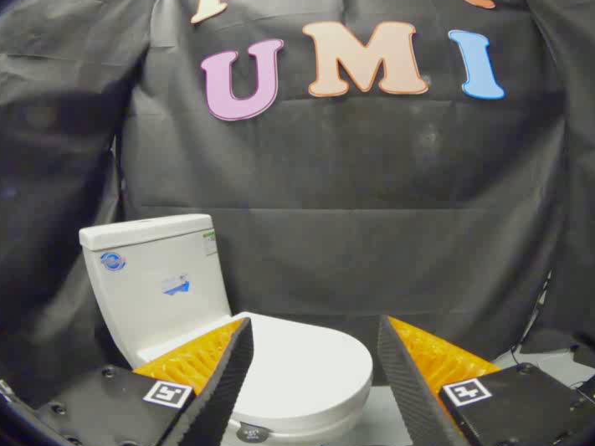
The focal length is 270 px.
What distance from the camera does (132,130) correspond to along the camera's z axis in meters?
0.844

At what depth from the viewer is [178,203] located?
2.842 feet

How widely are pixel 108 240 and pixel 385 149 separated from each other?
27.28 inches

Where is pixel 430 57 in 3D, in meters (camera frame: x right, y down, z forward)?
(0.368, -0.547, 0.577)

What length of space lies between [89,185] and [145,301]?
0.587m

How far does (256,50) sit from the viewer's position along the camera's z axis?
0.690 meters

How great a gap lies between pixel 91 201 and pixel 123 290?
0.550 meters

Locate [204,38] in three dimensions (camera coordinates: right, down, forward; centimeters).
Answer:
(-35.9, -76.0, 73.1)

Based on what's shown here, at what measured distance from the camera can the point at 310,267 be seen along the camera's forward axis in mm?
783

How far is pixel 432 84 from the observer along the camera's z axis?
60.0 centimetres

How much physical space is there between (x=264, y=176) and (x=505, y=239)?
735mm

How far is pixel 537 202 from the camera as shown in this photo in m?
0.556

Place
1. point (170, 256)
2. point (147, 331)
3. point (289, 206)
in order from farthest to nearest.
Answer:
point (289, 206) > point (170, 256) > point (147, 331)

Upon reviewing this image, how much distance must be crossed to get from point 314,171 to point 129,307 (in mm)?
599

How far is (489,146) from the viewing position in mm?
600

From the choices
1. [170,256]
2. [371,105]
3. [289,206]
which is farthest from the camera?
[289,206]

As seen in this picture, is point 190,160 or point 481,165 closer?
point 481,165

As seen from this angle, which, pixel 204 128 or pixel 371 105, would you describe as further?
pixel 204 128

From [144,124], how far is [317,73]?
0.647 m

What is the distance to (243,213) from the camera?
811 millimetres

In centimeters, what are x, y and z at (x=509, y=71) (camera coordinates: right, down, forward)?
(62.9, -53.3, 51.4)

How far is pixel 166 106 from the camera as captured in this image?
0.826 m
